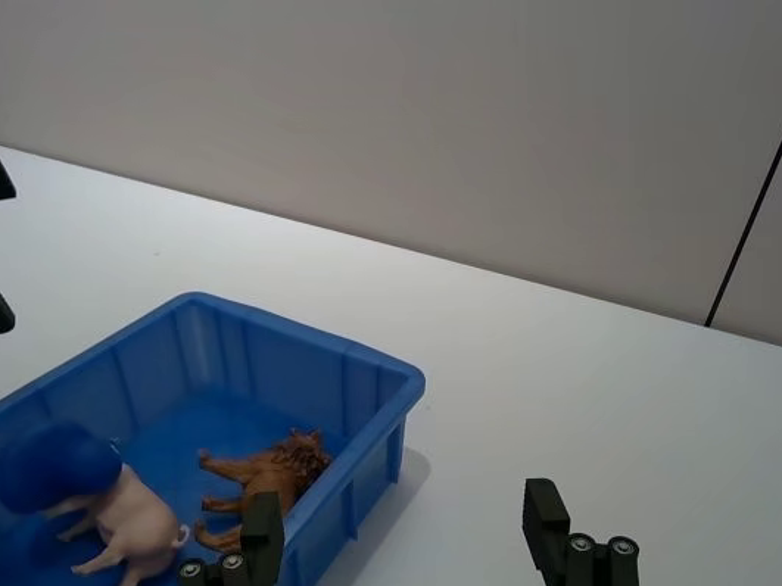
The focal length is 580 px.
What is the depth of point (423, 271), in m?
0.58
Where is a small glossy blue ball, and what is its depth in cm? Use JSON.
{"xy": [55, 466], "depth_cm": 26.9}
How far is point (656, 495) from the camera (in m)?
0.35
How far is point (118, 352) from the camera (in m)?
0.34
